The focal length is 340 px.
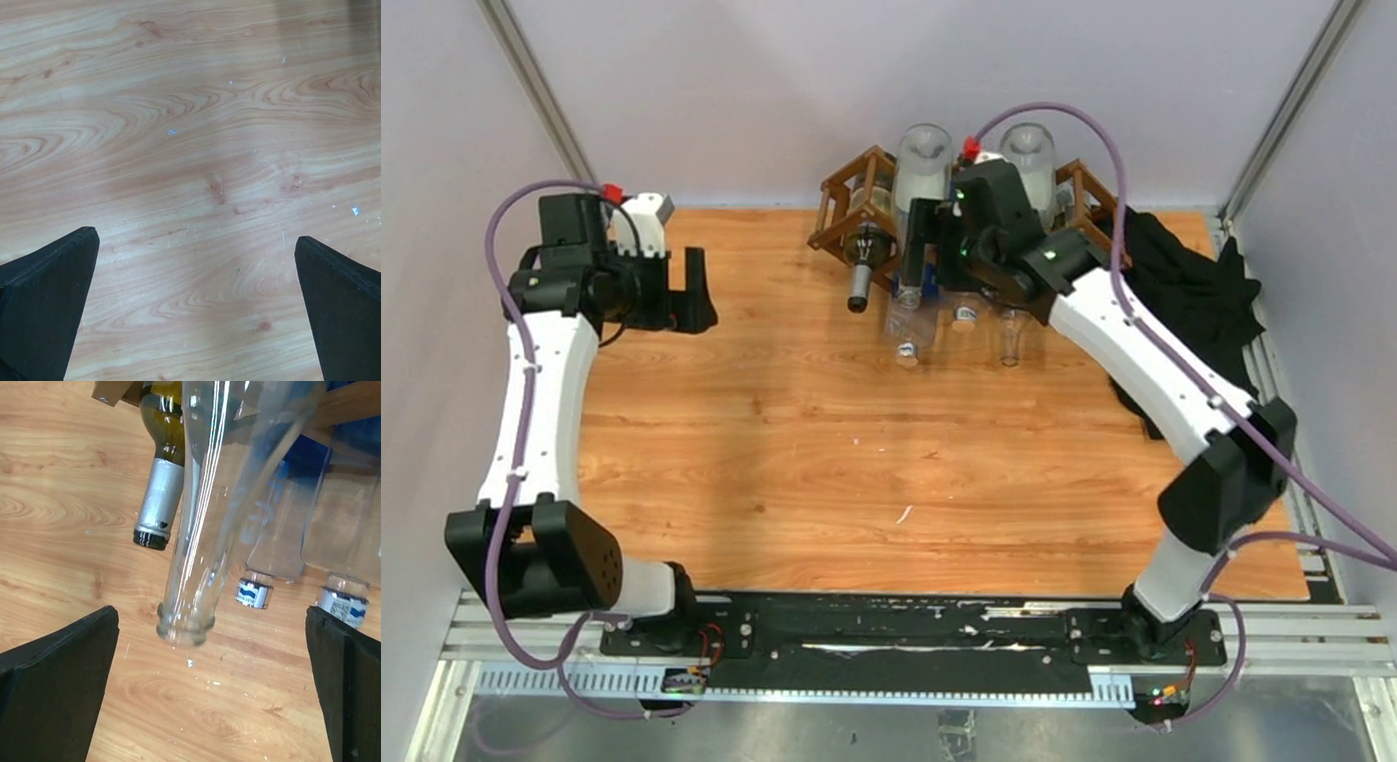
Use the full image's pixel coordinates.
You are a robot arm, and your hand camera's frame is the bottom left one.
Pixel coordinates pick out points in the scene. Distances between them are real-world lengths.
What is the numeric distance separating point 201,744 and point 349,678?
0.38 meters

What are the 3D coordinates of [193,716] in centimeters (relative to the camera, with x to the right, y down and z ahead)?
(0.6, 18.1, 42.8)

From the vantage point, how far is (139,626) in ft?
1.52

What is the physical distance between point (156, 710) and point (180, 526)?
343 mm

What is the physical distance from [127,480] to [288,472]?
247 mm

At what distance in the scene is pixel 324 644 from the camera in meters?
0.12

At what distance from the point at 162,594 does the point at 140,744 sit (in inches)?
7.96

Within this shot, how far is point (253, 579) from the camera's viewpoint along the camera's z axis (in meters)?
0.31

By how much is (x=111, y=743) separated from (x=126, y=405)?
0.46m

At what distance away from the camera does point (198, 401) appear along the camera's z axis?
16.2 centimetres

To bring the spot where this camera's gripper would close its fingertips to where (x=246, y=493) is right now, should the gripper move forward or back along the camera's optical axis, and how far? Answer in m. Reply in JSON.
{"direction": "forward", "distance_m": 0.023}

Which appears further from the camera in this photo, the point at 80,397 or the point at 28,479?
the point at 28,479

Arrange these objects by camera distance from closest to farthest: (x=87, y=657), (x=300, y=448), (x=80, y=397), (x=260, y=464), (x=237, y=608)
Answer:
(x=87, y=657) < (x=260, y=464) < (x=300, y=448) < (x=237, y=608) < (x=80, y=397)

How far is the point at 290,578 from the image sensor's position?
0.32 m

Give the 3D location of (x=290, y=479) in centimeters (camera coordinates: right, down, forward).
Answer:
(9.1, -8.2, 29.9)

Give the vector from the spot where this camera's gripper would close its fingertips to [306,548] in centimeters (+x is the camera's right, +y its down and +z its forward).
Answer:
(7.1, -3.5, 8.1)

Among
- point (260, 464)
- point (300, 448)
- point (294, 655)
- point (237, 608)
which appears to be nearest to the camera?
point (260, 464)

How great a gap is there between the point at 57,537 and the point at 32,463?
12.7cm

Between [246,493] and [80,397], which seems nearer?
[246,493]

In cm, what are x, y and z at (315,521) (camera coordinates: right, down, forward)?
(8.6, -3.4, 22.5)

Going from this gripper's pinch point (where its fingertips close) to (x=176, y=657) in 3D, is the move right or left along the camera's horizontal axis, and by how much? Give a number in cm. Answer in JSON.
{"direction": "left", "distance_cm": 2.5}

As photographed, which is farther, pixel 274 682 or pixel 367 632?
pixel 274 682

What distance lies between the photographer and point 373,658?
0.08 metres

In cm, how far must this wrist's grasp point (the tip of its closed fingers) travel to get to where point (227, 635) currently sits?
27.0

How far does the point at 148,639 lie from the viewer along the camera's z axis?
45.6 centimetres

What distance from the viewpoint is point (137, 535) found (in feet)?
0.89

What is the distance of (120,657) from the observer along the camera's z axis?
1.559 ft
